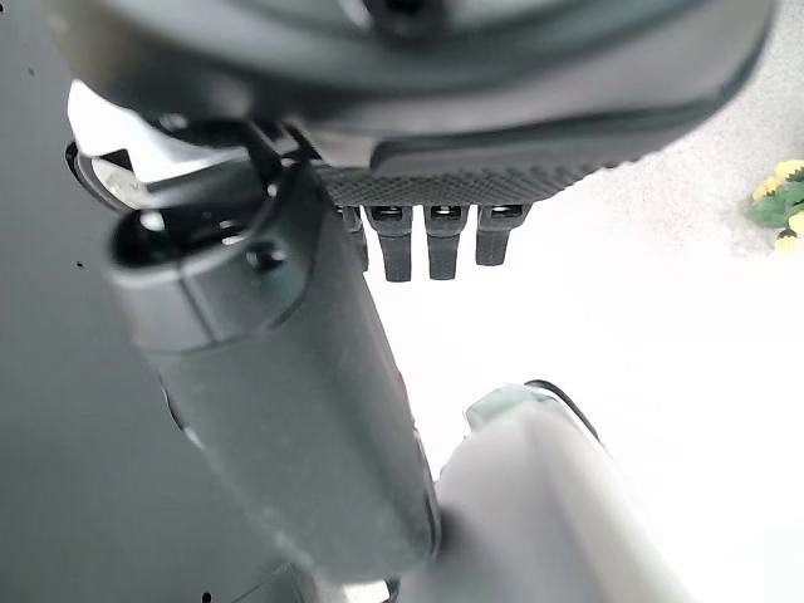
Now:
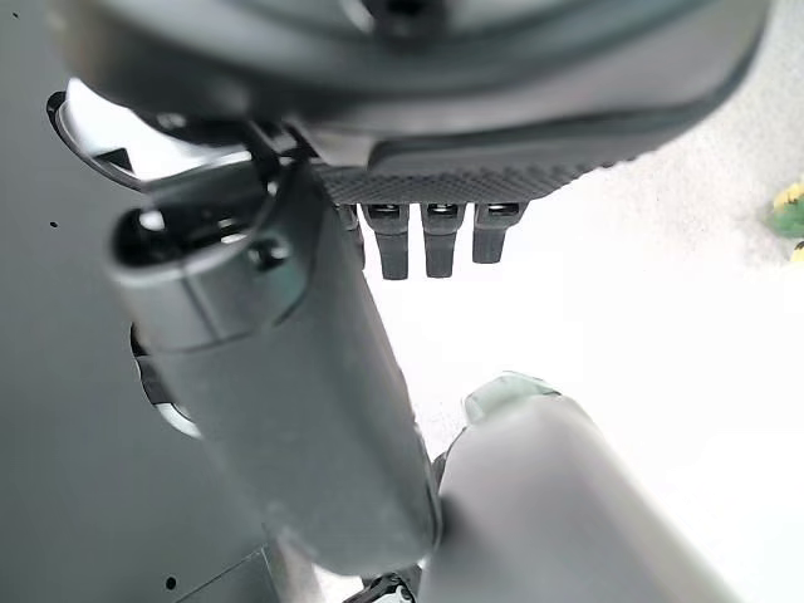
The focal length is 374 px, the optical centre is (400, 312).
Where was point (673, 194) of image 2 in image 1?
[658, 194]
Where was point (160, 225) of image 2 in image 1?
on the gripper
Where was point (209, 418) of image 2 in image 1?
on the gripper
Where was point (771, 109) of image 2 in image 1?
[745, 108]
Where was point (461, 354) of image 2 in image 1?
[468, 360]
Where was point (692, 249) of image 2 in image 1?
[681, 245]
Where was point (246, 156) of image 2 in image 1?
moved
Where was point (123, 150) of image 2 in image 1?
on the gripper
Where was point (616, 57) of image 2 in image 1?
on the gripper
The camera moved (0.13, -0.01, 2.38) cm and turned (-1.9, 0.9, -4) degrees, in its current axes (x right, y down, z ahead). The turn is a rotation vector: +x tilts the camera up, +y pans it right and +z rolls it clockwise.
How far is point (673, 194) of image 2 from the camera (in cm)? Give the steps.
Match in image 1: (658, 194)
Lens distortion: small
With the camera's turn undone = (658, 194) rotated by (1.9, -0.9, 4) degrees = (660, 200)
Shift in x = 660 - 673 = -13 px
Pixels from centre = 660 - 400 = 260 px
Depth = (focal length * move right - pixels from centre * move ahead) / shift = (374 * 0.13 - 260 * 2.38) / (-13) = (48.62 - 618.8) / (-13) = -570.18 / (-13) = 43.9 cm
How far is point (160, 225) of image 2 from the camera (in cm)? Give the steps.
Match in image 1: it moves with the camera, so can't triangulate
Depth by eye ≈ 5.5 cm
